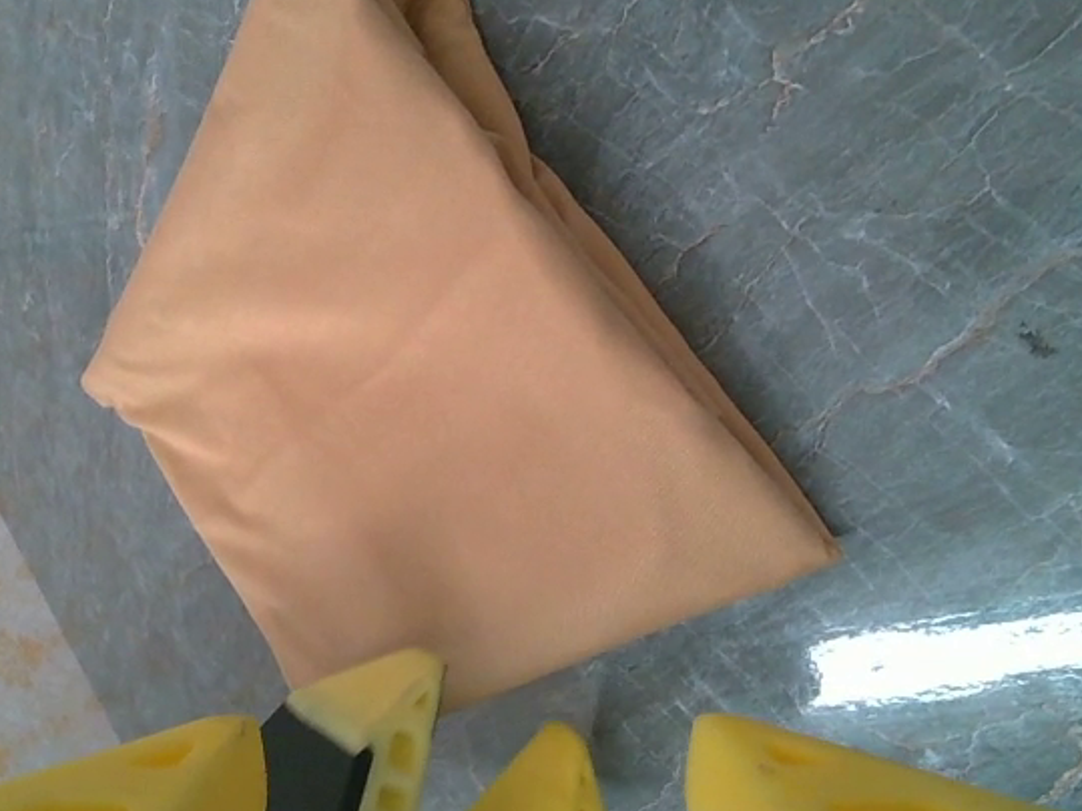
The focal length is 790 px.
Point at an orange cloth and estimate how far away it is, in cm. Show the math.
Location: (438, 434)
Edge pixels: (212, 99), (590, 656)
Apparent size = √((590 − 212)² + (656 − 99)²) = 673 px
Real size ≈ 20.3 cm
Depth = focal length × real size / apparent size = 790 × 20.3 / 673 = 23.8 cm
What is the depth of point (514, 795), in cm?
22.4
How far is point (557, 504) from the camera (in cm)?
21.9
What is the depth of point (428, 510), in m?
0.251
